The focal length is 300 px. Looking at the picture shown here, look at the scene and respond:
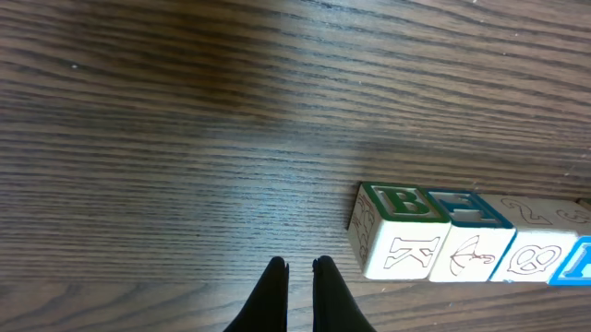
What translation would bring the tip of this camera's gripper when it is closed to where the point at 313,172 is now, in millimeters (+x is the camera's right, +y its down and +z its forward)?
(8, -31, 36)

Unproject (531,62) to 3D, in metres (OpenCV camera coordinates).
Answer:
(0.094, -0.042, 0.120)

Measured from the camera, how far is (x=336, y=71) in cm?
11.3

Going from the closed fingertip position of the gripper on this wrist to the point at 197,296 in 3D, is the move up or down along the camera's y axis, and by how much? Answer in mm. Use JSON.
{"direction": "down", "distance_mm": 35}

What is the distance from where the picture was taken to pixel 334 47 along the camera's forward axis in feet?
0.357

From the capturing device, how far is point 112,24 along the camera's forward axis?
0.320 ft

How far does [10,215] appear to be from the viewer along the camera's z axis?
0.408ft

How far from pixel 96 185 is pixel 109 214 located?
0.015 meters

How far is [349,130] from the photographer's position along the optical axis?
12.4 cm

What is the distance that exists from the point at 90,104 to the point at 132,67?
0.86 inches

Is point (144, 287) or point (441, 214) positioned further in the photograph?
point (144, 287)

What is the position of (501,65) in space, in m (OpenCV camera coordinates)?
(0.082, -0.041, 0.119)

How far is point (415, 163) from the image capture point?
135mm

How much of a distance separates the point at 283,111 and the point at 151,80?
0.159 feet

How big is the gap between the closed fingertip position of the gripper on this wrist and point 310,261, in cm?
6.3

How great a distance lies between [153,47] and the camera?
10.2 cm

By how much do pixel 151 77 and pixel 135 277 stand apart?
10.0 cm

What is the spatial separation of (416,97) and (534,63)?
49 mm

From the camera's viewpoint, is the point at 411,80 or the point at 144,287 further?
the point at 144,287

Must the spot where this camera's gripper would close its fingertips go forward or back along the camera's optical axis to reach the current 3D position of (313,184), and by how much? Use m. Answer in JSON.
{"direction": "forward", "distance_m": 0.039}

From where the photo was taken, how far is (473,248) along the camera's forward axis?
0.122 m

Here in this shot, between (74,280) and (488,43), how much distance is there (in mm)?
211

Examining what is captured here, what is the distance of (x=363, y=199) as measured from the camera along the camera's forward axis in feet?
0.428

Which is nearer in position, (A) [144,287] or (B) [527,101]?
(B) [527,101]

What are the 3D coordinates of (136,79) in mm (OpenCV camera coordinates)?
(-57, -31, 106)
